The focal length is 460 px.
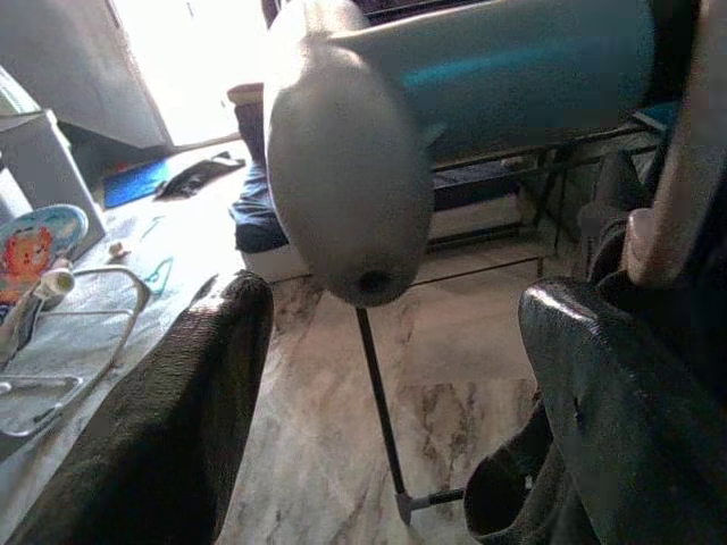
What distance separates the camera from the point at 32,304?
1.01 m

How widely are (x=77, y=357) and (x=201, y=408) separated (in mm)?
1317

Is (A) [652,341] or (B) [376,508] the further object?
(B) [376,508]

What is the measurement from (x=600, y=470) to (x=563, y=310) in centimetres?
2.6

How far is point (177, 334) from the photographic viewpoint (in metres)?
0.07

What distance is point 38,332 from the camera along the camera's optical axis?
1.25 m

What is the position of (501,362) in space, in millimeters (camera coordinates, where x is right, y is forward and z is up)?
(269, 941, -188)

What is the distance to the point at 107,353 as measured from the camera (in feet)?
3.75

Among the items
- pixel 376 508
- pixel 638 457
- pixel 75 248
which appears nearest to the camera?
pixel 638 457

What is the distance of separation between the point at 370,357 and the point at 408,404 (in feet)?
0.86

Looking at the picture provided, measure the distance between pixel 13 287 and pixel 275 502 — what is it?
85.4 centimetres

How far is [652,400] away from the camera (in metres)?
0.06

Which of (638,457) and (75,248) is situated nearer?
(638,457)

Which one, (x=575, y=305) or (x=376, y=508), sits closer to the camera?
(x=575, y=305)

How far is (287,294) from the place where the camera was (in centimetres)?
122.4

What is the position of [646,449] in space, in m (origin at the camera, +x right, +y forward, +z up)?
(0.035, 0.058, -0.023)

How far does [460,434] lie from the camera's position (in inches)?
32.51

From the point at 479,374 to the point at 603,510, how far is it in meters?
0.89

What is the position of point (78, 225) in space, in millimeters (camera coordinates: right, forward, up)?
(-716, 1123, 111)

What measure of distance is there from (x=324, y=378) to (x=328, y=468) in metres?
0.20

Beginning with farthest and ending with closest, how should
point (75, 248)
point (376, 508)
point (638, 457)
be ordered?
point (75, 248), point (376, 508), point (638, 457)

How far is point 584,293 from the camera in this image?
0.275ft

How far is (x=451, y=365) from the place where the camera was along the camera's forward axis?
0.94 meters
